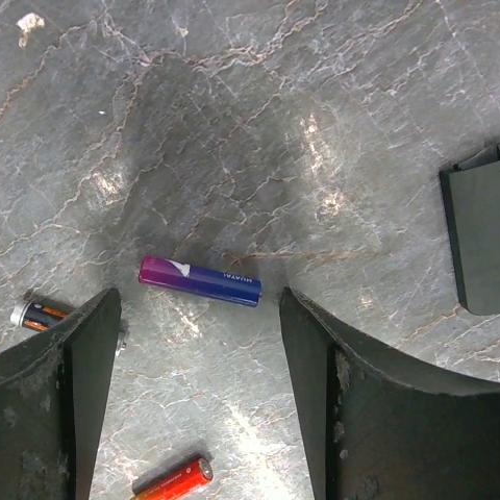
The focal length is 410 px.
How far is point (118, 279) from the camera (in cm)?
15.2
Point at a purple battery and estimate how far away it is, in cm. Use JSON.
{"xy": [199, 281], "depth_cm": 14.4}
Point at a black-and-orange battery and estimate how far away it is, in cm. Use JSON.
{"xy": [40, 313], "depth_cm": 15.1}
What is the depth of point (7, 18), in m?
0.122
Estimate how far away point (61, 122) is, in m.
0.132
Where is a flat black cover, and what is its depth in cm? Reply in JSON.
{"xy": [495, 229], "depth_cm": 13.4}
